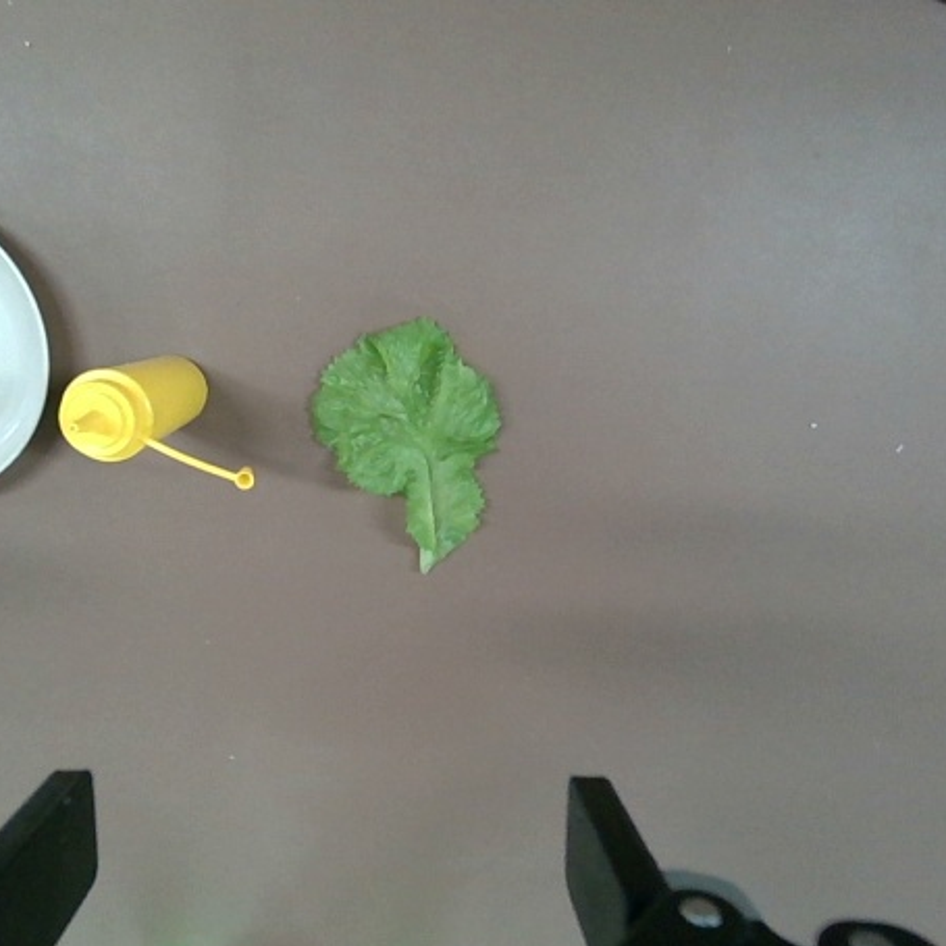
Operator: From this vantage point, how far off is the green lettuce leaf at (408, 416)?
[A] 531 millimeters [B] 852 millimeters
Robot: A
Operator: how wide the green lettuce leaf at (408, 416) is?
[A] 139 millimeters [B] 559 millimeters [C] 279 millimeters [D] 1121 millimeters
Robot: A
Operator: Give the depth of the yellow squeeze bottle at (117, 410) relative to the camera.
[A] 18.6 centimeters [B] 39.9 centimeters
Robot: B
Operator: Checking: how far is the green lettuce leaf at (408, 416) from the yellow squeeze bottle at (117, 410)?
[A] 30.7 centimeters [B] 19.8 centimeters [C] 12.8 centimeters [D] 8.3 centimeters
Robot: B
